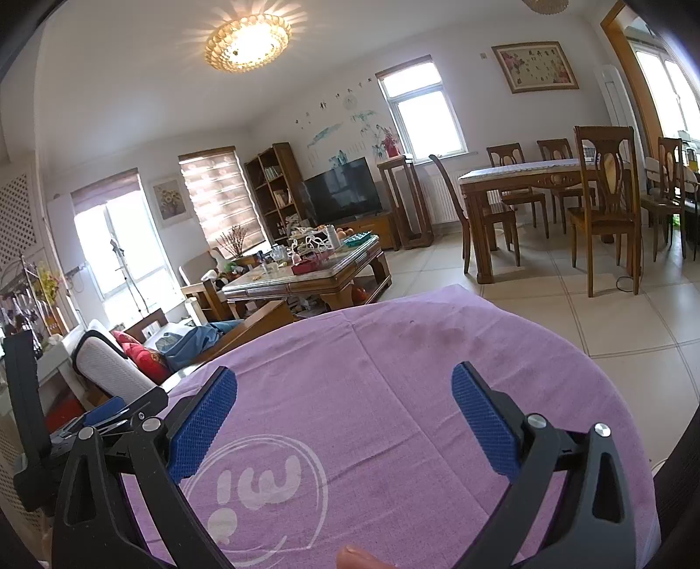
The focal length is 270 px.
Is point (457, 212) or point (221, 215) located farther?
point (221, 215)

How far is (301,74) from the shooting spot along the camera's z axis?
9.432 feet

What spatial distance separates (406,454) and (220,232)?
4.337m

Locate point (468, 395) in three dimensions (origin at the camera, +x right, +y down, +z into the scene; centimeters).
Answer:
(5.2, 4.3, 9.9)

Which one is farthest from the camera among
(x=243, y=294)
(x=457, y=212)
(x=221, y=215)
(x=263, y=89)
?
(x=221, y=215)

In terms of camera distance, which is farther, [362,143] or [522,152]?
[362,143]

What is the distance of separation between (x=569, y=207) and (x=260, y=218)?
15.100 feet

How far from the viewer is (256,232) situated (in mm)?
4398

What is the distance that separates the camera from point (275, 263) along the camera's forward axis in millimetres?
2621

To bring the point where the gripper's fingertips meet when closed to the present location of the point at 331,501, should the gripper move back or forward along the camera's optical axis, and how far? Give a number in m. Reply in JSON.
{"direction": "forward", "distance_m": 0.039}

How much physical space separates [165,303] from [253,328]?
296.3cm

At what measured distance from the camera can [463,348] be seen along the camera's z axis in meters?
0.280

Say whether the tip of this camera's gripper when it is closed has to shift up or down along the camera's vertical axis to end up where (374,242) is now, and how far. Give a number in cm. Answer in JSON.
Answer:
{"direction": "up", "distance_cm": 46.5}

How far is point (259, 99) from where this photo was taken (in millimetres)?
3206

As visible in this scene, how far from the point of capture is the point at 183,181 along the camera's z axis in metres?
3.331

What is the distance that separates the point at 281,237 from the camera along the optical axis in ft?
15.067

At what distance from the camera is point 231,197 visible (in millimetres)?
4055

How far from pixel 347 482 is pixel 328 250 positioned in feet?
6.708

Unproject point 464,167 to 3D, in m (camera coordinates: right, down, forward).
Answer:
(1.467, -1.532, 2.819)

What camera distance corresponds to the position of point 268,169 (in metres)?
4.022

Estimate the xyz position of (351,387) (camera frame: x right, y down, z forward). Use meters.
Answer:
(0.008, 0.107, 0.295)

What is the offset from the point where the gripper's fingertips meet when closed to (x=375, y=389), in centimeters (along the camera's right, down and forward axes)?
(3.2, 6.8, 15.0)

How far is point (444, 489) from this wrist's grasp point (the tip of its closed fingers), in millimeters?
129

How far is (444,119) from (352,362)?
3482 millimetres

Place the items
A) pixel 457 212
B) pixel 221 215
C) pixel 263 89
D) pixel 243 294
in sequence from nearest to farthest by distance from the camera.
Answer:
1. pixel 457 212
2. pixel 243 294
3. pixel 263 89
4. pixel 221 215

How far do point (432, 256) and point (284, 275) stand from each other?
153.2cm
